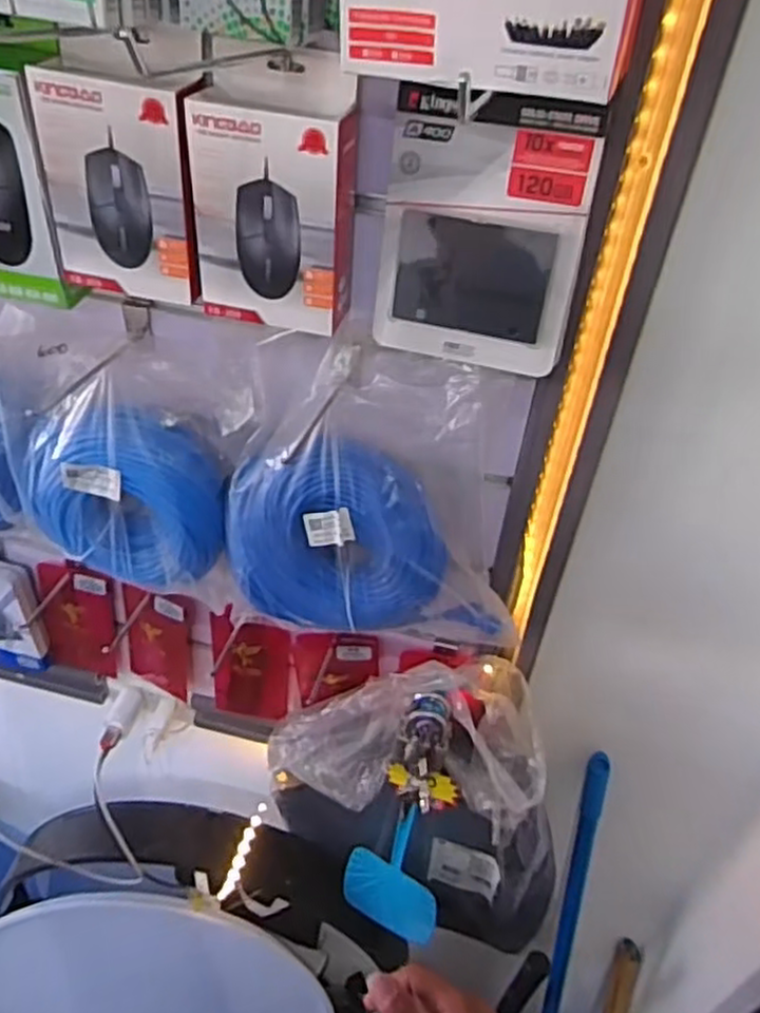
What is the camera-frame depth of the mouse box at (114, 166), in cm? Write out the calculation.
Edge pixels: (148, 27), (148, 301)
Physical span parallel to the image plane: about 18.7 cm
Span in the image = 301 - 27 = 274 px
Focal length: about 750 px
Depth = focal length * physical span / span in the image = 750 * 18.7 / 274 = 51.2 cm
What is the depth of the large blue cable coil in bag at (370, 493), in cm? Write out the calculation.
Edge pixels: (370, 341), (370, 632)
Physical span parallel to the image plane: about 24.1 cm
Span in the image = 632 - 341 = 291 px
Depth = focal length * physical span / span in the image = 750 * 24.1 / 291 = 62.1 cm
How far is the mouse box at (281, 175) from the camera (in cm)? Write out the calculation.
Edge pixels: (299, 48), (299, 331)
Physical span parallel to the image plane: about 18.9 cm
Span in the image = 331 - 48 = 283 px
Depth = focal length * physical span / span in the image = 750 * 18.9 / 283 = 50.1 cm
